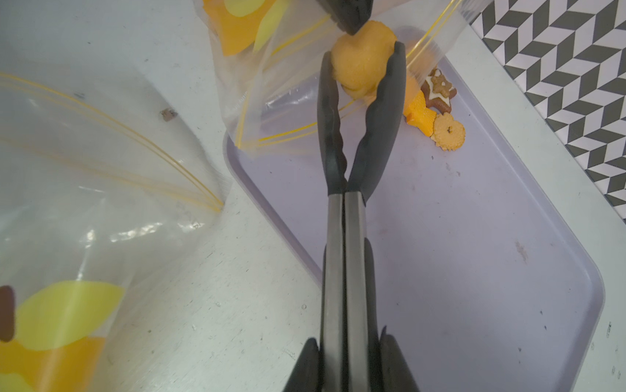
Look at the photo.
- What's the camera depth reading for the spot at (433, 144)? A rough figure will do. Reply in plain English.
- Roughly 28 centimeters.
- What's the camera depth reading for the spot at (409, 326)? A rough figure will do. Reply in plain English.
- Roughly 21 centimeters.
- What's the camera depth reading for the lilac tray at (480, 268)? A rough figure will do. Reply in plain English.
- Roughly 26 centimeters.
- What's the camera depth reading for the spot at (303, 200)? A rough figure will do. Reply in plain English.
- Roughly 21 centimeters.
